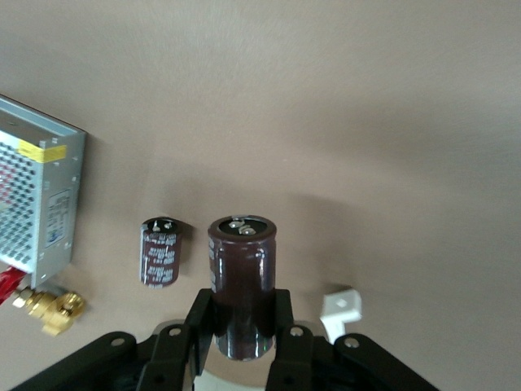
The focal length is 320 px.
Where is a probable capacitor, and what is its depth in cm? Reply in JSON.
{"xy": [241, 239], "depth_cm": 13.1}
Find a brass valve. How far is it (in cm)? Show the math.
Location: (59, 311)
Endpoints: (46, 332), (50, 293)
Size in the image = √((50 - 46)² + (332 - 293)²) = 39 px
True size ≈ 3.6 cm
Depth = focal length × true size / size in the image = 320 × 3.6 / 39 = 29.5 cm
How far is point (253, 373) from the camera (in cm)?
28.6
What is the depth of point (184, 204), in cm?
24.1
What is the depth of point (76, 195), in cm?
25.7
